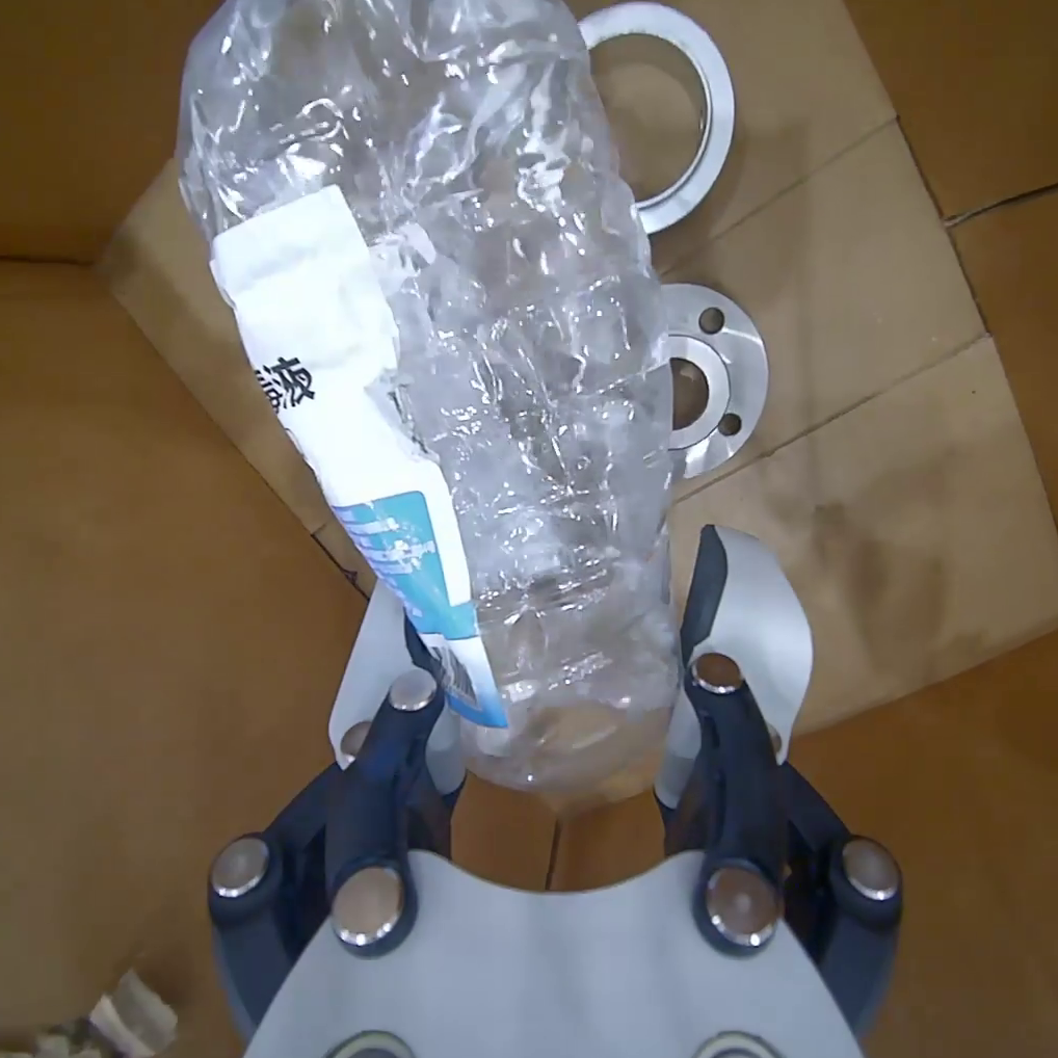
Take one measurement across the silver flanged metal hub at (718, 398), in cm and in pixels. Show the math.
Real span ≈ 5.2 cm
Endpoints: (713, 290), (721, 464)
Span in the image = √((721 - 713)² + (464 - 290)²) = 174 px
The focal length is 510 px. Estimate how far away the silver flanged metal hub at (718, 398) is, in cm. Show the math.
Distance from the camera = focal length · real span / span in the image = 510 · 5.2 / 174 = 15.2 cm
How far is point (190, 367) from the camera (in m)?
0.173
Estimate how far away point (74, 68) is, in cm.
10.3
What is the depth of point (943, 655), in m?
0.178
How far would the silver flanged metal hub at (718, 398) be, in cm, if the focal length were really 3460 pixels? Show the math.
Distance from the camera = focal length · real span / span in the image = 3460 · 5.2 / 174 = 103.4 cm
